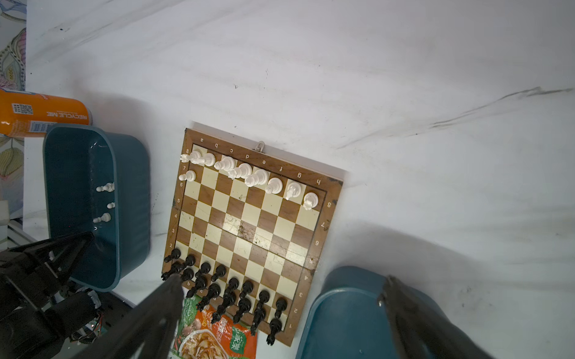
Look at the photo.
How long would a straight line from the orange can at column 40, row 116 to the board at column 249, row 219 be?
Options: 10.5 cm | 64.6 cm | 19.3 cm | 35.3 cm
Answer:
35.3 cm
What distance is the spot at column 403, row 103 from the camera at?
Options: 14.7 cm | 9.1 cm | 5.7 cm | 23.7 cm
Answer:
23.7 cm
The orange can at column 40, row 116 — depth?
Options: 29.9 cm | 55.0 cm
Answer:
29.9 cm
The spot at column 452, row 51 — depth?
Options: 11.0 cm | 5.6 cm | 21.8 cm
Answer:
21.8 cm
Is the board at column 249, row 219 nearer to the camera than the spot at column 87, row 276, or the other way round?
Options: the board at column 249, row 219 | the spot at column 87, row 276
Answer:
the board at column 249, row 219
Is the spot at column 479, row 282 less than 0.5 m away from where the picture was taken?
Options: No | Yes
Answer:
Yes
